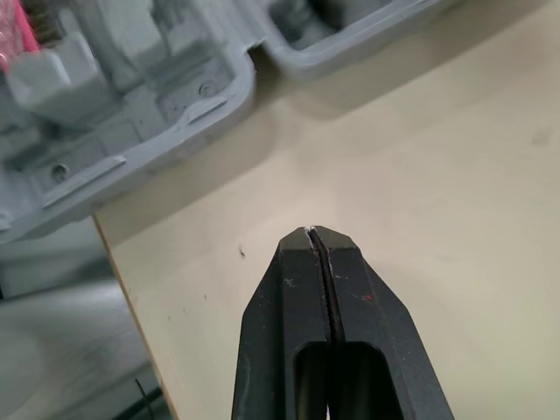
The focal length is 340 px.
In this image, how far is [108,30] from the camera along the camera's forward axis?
0.139 m

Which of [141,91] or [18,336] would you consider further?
[18,336]

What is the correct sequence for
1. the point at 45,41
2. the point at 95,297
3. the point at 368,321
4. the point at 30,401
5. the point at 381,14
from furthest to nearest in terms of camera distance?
1. the point at 95,297
2. the point at 30,401
3. the point at 45,41
4. the point at 381,14
5. the point at 368,321

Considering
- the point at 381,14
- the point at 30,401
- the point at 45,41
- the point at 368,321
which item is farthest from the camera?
the point at 30,401

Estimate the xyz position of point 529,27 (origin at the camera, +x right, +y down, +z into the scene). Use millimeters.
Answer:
(98, -72, 133)

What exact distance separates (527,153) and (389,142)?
52 millimetres

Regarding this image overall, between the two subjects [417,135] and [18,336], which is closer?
[417,135]

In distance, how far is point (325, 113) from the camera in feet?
0.449

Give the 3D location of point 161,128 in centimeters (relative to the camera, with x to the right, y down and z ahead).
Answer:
(-4.8, -3.3, 13.6)

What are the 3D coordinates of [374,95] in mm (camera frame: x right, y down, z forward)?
(37, -46, 135)

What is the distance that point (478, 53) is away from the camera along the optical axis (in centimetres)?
13.3

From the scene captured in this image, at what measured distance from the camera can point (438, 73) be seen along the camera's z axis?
134 mm

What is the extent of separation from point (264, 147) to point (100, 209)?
73mm

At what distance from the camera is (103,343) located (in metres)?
0.253

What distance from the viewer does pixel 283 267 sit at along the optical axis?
0.233 feet

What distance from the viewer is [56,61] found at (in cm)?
13.8

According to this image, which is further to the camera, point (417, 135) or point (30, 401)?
point (30, 401)

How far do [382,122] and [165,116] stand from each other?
8.7 cm

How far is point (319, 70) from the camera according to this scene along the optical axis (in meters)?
0.129

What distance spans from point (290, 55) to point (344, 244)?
0.269 ft

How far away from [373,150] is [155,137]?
8.3 cm

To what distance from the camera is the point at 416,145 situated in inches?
5.24

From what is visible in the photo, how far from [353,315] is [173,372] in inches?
3.94
